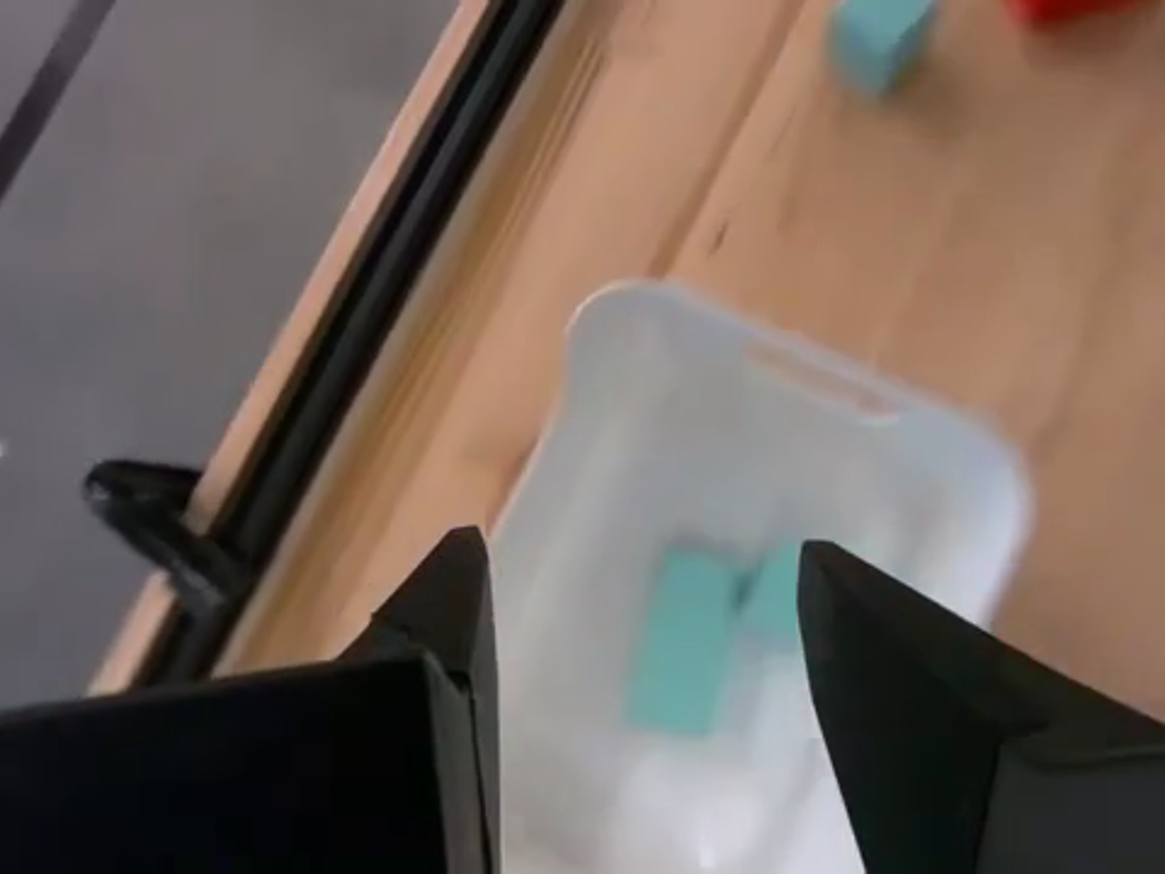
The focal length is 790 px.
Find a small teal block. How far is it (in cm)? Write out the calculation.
Location: (865, 49)
Edges: (831, 48), (921, 48)
Span in the image = 921 − 831 = 90 px
Real span ≈ 3.3 cm
Distance = focal length × real span / span in the image = 790 × 3.3 / 90 = 29.0 cm
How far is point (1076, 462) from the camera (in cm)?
27.6
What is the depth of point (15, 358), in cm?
139.3
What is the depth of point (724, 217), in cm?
30.8
